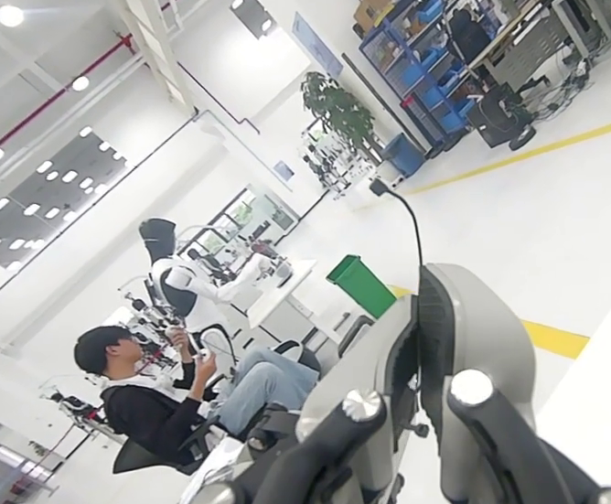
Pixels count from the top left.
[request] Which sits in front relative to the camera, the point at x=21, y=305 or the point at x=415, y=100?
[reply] point at x=415, y=100
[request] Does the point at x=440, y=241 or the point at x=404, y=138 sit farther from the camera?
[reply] point at x=404, y=138
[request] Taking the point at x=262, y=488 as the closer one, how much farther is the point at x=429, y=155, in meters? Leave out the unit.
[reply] 4.82
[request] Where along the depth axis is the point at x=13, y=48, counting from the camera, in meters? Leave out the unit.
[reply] 5.40
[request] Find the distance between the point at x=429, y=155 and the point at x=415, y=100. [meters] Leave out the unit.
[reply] 0.69
